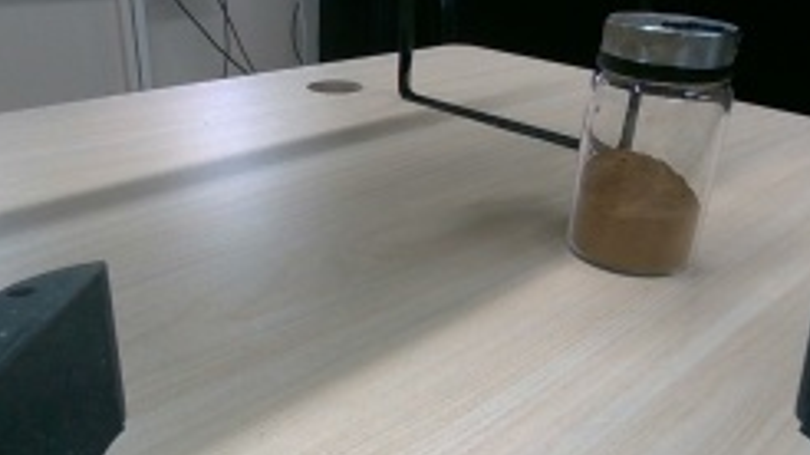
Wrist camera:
(1) From the gripper camera's point of view, where exactly is the metal shaker lid? Please answer with x, y, z in centimeters using the axes x forward, y left, z up.
Solution: (28.1, -9.8, 7.5)
(2) What would the coordinates of the brown spice jar be in the camera's reference frame (x forward, y left, z up), in centimeters?
Solution: (31.0, -10.2, 1.0)
